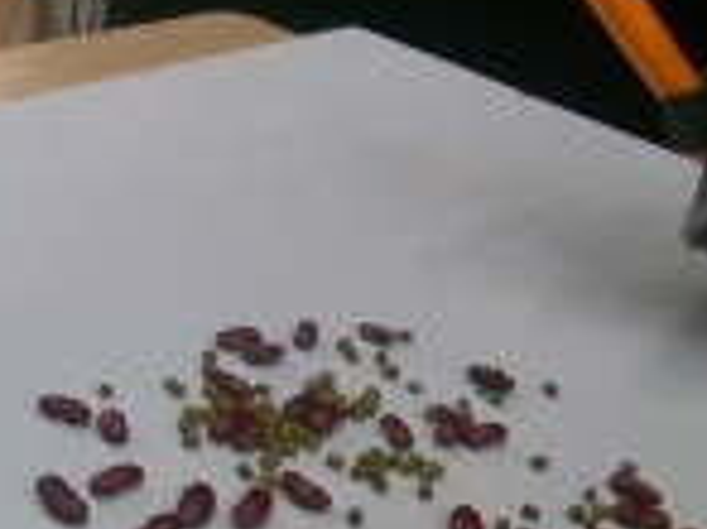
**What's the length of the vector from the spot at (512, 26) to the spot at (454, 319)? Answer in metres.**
I get 0.827 m.

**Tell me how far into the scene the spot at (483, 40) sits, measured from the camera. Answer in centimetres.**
Maybe 119.8 cm.

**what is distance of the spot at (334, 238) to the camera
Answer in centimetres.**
I'd estimate 43.5 cm.

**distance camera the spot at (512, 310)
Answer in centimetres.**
Close to 41.6 cm.

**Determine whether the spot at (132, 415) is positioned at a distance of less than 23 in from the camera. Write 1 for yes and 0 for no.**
1

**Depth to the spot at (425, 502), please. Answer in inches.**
Roughly 11.9 in from the viewpoint.

